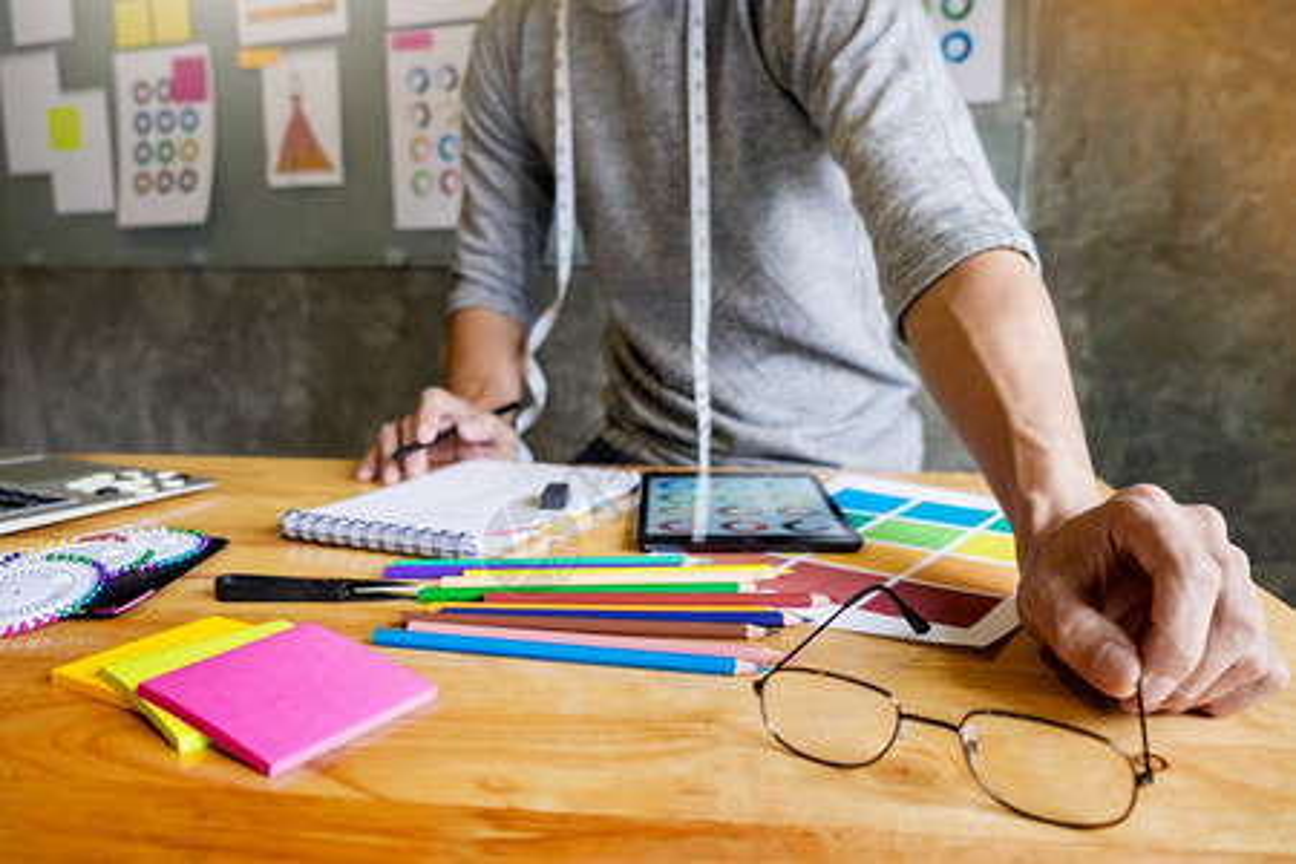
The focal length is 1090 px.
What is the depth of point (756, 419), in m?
0.95
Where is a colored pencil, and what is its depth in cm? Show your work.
Pixel: (565, 652)
Edges: (375, 637), (761, 669)
Apparent span = √((761 - 375)² + (669 - 637)²) = 387 px
Real span ≈ 15.5 cm
Distance from the camera = focal length × real span / apparent span = 1090 × 15.5 / 387 = 43.7 cm
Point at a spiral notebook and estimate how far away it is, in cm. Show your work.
Pixel: (459, 508)
Edges: (283, 534), (637, 482)
Apparent span = √((637 - 283)² + (534 - 482)²) = 358 px
Real span ≈ 20.8 cm
Distance from the camera = focal length × real span / apparent span = 1090 × 20.8 / 358 = 63.3 cm
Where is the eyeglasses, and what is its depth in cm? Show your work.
Pixel: (986, 738)
Edges: (756, 684), (1150, 781)
Apparent span = √((1150 - 756)² + (781 - 684)²) = 406 px
Real span ≈ 14.5 cm
Distance from the camera = focal length × real span / apparent span = 1090 × 14.5 / 406 = 38.9 cm
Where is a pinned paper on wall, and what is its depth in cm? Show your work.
Pixel: (427, 125)
Edges: (424, 228), (430, 30)
Apparent span = √((430 - 424)² + (228 - 30)²) = 198 px
Real span ≈ 25.1 cm
Distance from the camera = focal length × real span / apparent span = 1090 × 25.1 / 198 = 138.2 cm
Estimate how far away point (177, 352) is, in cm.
158.0
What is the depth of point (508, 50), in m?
1.03
